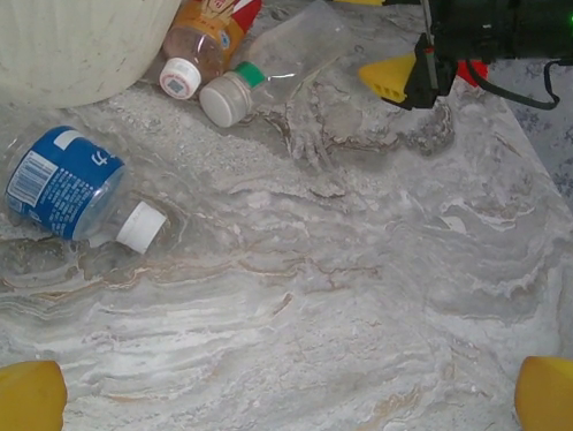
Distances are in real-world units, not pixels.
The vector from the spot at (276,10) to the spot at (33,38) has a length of 0.298 metres.
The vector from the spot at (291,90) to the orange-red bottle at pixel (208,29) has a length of 0.094 metres.
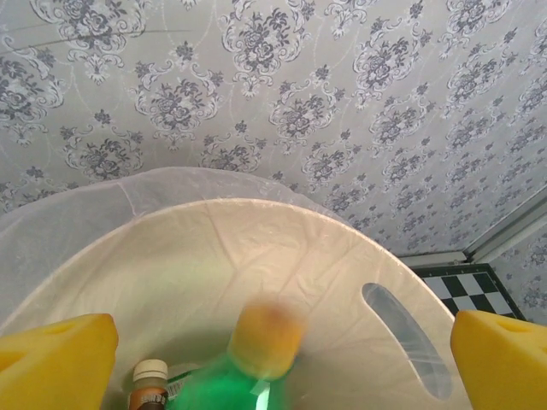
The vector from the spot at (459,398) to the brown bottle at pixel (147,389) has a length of 0.264 metres.
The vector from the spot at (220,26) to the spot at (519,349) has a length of 0.247 metres.
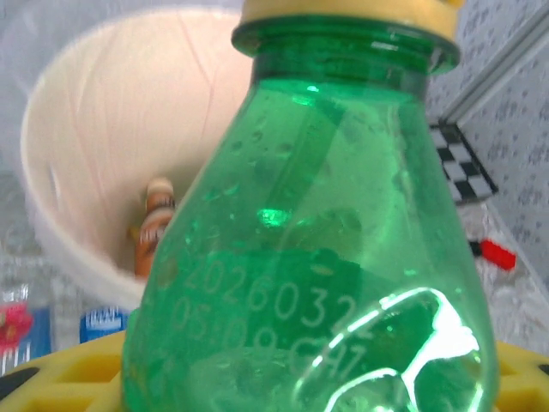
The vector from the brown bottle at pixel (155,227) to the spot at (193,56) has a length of 0.187 metres.
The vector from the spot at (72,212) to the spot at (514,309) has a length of 0.678 metres.
